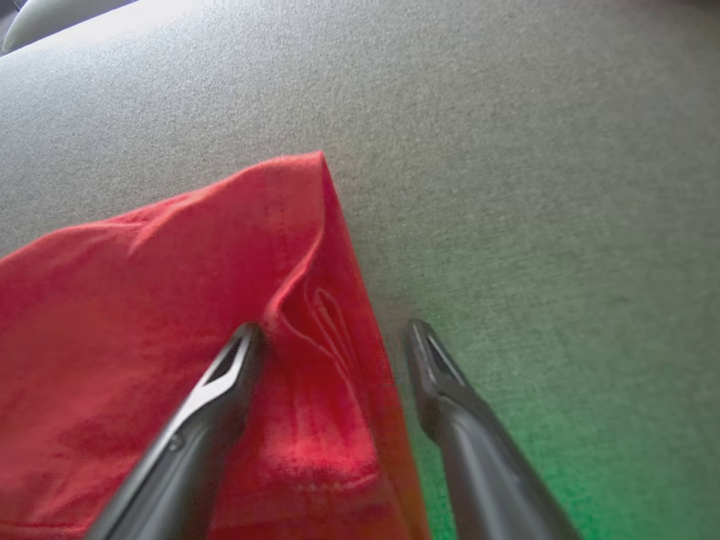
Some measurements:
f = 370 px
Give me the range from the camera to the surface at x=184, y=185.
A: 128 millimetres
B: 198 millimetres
A: 128 millimetres
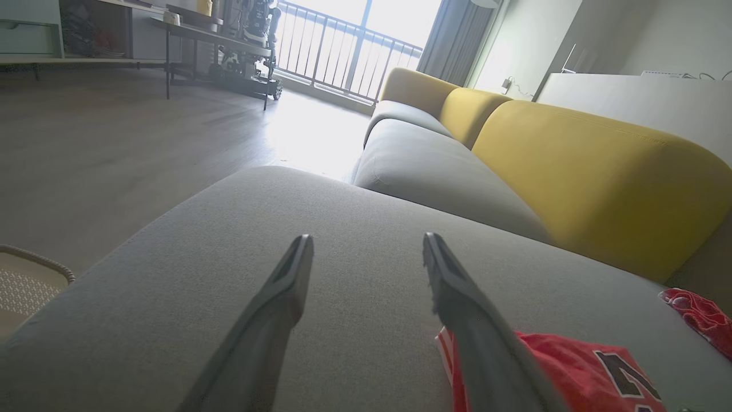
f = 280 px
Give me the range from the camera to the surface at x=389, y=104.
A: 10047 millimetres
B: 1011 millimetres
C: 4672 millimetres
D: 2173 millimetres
D: 2173 millimetres
